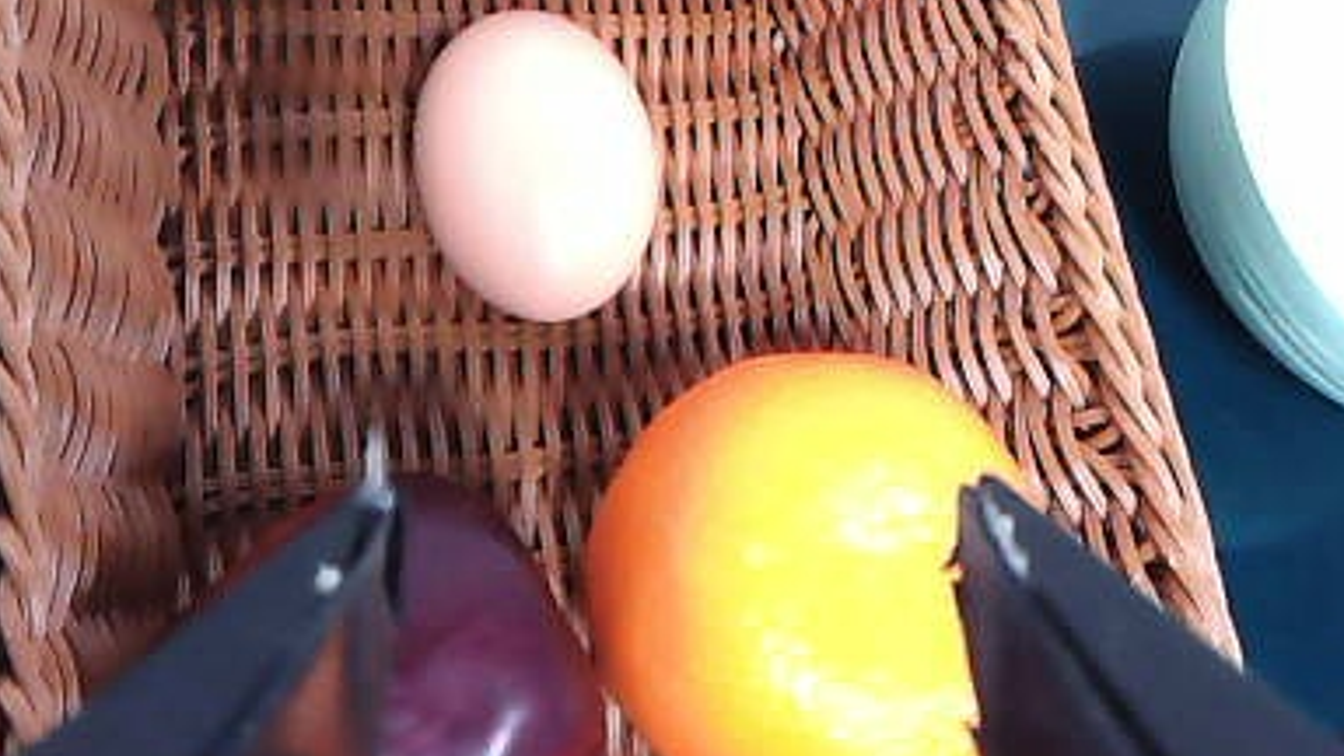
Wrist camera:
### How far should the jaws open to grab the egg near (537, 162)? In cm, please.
4.4 cm.

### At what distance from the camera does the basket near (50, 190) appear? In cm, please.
23.9 cm.

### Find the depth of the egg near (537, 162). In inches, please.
10.9 in.

